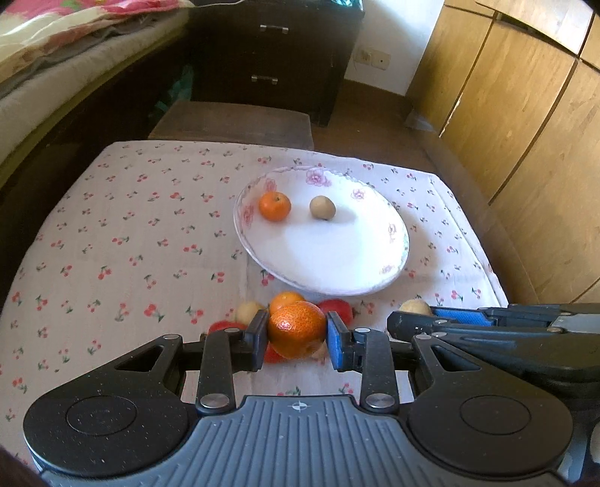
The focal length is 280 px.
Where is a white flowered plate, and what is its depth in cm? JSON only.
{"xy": [353, 254], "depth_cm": 29.6}
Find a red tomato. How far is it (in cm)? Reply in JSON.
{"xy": [334, 303], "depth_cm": 23.3}
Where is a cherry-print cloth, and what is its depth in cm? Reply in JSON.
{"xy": [140, 256], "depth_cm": 24.4}
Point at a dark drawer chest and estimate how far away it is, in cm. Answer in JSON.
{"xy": [269, 53], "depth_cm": 76.3}
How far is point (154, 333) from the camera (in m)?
0.202
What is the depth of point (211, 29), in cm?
66.3
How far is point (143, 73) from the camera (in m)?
0.462
